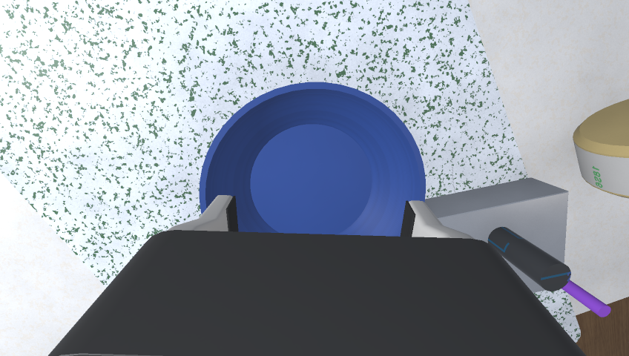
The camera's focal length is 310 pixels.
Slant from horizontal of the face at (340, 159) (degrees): 0°
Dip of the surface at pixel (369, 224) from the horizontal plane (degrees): 50°
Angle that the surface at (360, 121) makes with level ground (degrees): 52°
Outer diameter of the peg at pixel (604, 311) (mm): 8mm
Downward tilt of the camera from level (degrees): 73°
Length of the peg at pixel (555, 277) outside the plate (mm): 44mm
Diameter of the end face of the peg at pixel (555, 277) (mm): 16mm
